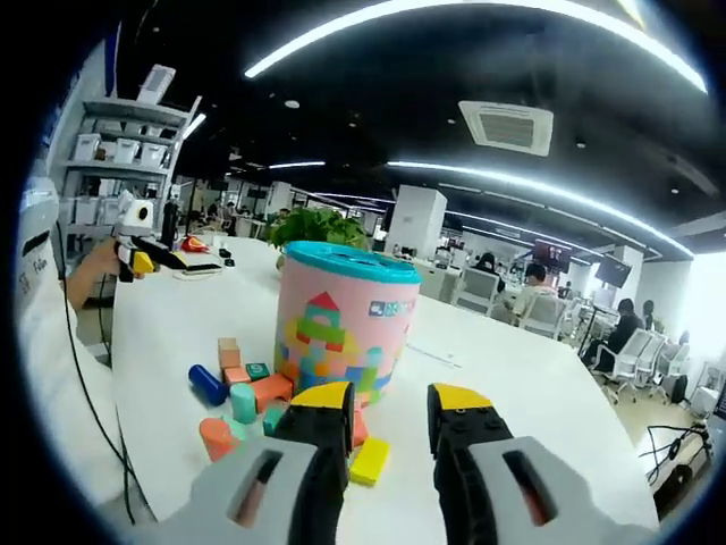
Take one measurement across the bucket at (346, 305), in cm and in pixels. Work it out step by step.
Actual span ≈ 17.3 cm
Opposite edges: (278, 311), (406, 335)
Span in pixels = √((406 − 278)² + (335 − 311)²) = 130 px
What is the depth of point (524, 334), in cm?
88.4
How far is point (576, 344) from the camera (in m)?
3.21
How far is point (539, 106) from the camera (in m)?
1.47
